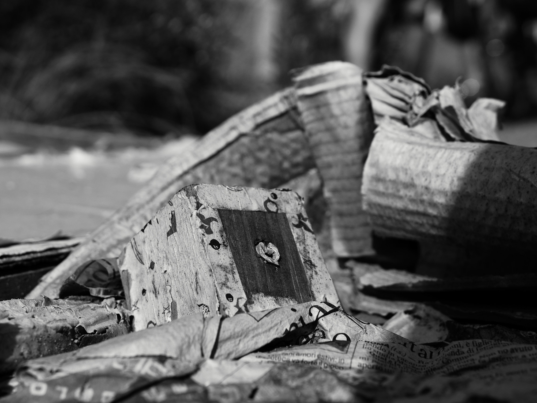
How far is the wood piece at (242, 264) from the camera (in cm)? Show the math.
Edge pixels: (119, 264), (316, 240)
Actual size ≈ 9.9 cm
Apparent size = sqrt((316 - 119)^2 + (264 - 240)^2) = 198 px
Focal length ≈ 930 px
Depth = focal length * actual size / apparent size = 930 * 9.9 / 198 = 46.5 cm
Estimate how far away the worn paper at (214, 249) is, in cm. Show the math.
Edge pixels: (118, 261), (315, 236)
Actual size ≈ 10.0 cm
Apparent size = sqrt((315 - 118)^2 + (261 - 236)^2) = 199 px
Depth = focal length * actual size / apparent size = 930 * 10.0 / 199 = 46.7 cm
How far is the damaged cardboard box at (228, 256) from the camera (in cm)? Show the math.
Edge pixels: (119, 266), (317, 241)
Actual size ≈ 10.0 cm
Apparent size = sqrt((317 - 119)^2 + (266 - 241)^2) = 200 px
Depth = focal length * actual size / apparent size = 930 * 10.0 / 200 = 46.5 cm
